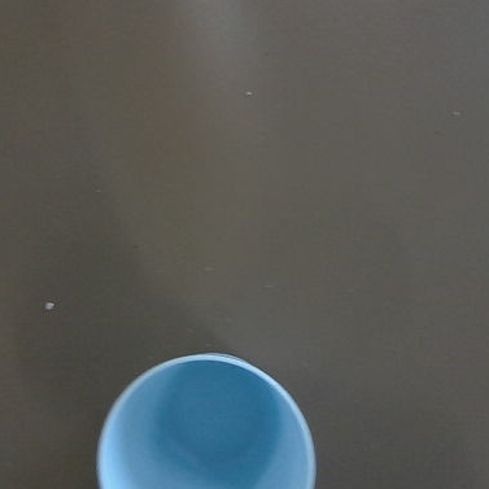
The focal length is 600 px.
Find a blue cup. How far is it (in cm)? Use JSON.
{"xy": [204, 436], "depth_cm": 29.3}
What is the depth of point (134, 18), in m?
0.321
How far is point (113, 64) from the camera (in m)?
0.318
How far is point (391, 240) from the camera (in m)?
0.311
